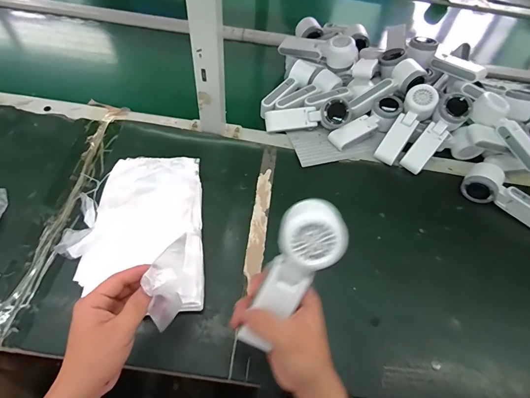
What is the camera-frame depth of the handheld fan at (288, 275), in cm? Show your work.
Edge pixels: (325, 200), (265, 352)
Actual span parallel to the image plane: about 16.5 cm
Span in pixels = sqrt((325 - 265)^2 + (352 - 200)^2) = 163 px
Focal length: about 330 px
Distance = focal length * actual span / span in pixels = 330 * 16.5 / 163 = 33.4 cm
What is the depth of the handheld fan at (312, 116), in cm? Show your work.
Edge pixels: (265, 128), (351, 109)
Actual span parallel to the image plane: about 17.2 cm
Span in pixels = sqrt((351 - 265)^2 + (128 - 109)^2) = 88 px
Distance = focal length * actual span / span in pixels = 330 * 17.2 / 88 = 64.5 cm
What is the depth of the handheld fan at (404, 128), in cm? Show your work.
Edge pixels: (429, 85), (386, 164)
Actual span parallel to the image plane: about 17.5 cm
Span in pixels = sqrt((429 - 386)^2 + (164 - 85)^2) = 90 px
Distance = focal length * actual span / span in pixels = 330 * 17.5 / 90 = 64.2 cm
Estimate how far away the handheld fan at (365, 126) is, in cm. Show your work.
Edge pixels: (335, 148), (402, 101)
Actual span parallel to the image plane: about 16.2 cm
Span in pixels = sqrt((402 - 335)^2 + (148 - 101)^2) = 82 px
Distance = focal length * actual span / span in pixels = 330 * 16.2 / 82 = 65.2 cm
